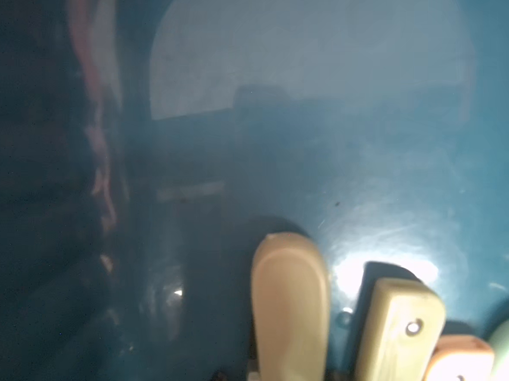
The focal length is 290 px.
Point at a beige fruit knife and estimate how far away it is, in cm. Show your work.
Position in the image: (289, 273)
Edge pixels: (258, 359), (325, 359)
Span in pixels = 325 - 258 = 67 px
True span ≈ 1.9 cm
Depth = focal length · true span / span in pixels = 290 · 1.9 / 67 = 8.2 cm
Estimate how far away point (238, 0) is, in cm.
6.7
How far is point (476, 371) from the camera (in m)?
0.09
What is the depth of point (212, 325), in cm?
8.9
